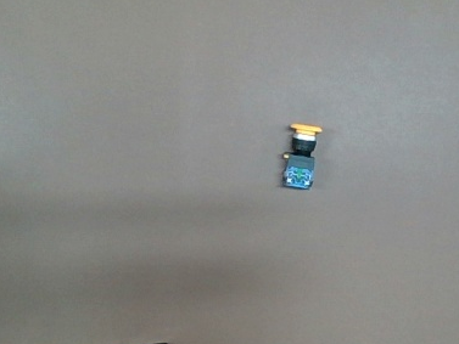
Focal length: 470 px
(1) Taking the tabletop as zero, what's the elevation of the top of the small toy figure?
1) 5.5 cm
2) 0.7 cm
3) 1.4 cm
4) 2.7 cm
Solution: 4
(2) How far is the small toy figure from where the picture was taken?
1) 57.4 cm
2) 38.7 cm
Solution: 1
